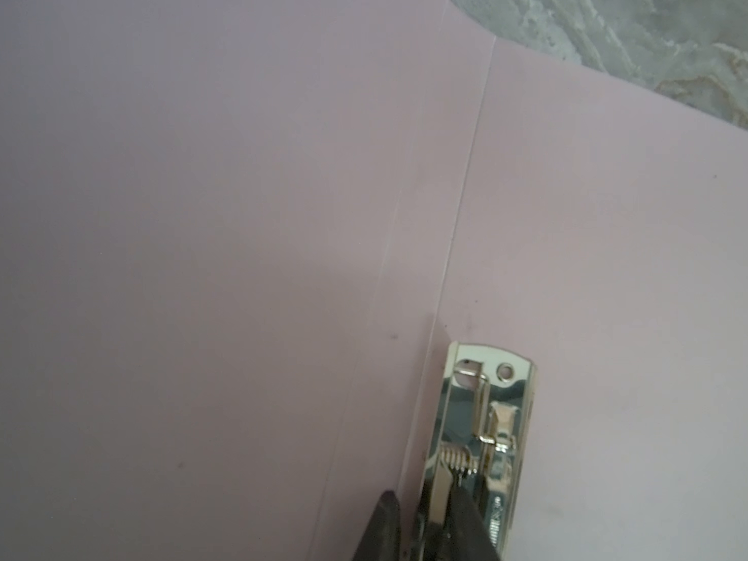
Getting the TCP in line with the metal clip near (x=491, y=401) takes 0.021 m right and 0.019 m up.
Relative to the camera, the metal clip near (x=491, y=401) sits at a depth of 0.103 m.
